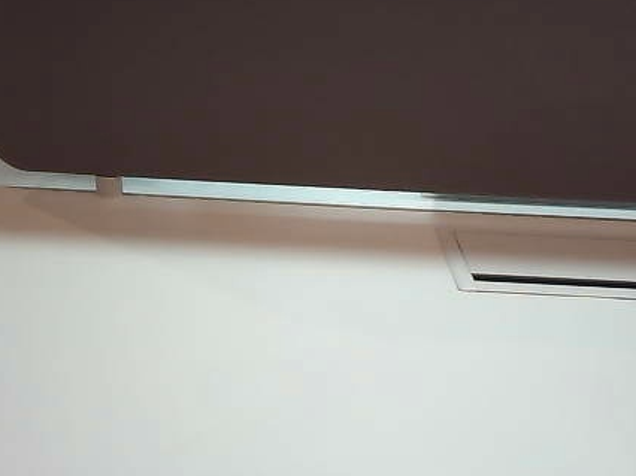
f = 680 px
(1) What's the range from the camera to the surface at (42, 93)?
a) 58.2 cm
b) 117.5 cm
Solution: a)
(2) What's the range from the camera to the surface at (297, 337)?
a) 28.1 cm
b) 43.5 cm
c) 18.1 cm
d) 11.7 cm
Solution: b)
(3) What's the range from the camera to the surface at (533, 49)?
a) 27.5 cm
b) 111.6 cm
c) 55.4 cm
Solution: c)
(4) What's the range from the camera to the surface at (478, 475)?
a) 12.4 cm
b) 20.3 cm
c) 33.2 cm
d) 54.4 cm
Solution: c)
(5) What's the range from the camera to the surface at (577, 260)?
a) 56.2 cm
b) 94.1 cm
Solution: a)
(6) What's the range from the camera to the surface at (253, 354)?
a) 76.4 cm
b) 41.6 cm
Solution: b)
